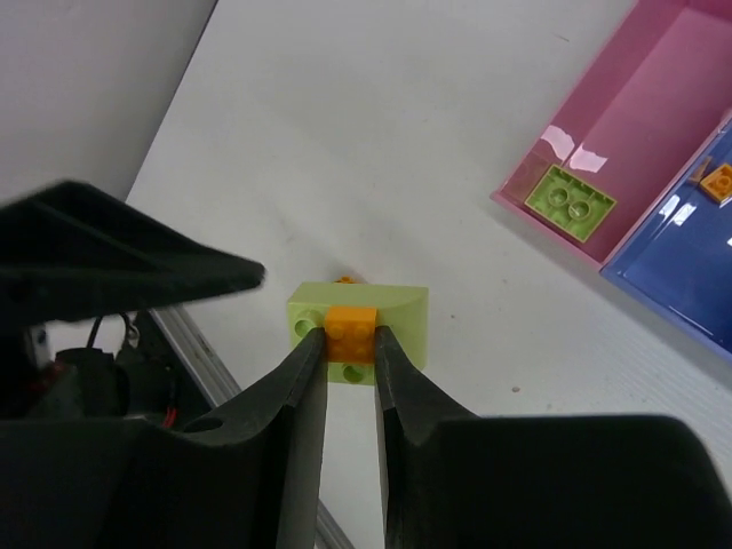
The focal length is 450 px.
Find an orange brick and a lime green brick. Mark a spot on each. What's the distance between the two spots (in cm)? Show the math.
Orange brick: at (349, 325), depth ≈ 14.4 cm
Lime green brick: at (403, 305), depth ≈ 15.3 cm
Gap across the image ≈ 1.9 cm
Depth gap = 15.3 - 14.4 = 0.9 cm
Distance = √(gap across the image² + depth gap²) = √(1.9² + 0.9²) = 2.1 cm
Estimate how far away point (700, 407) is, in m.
0.266
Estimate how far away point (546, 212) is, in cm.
29.5
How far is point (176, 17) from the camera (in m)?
0.599
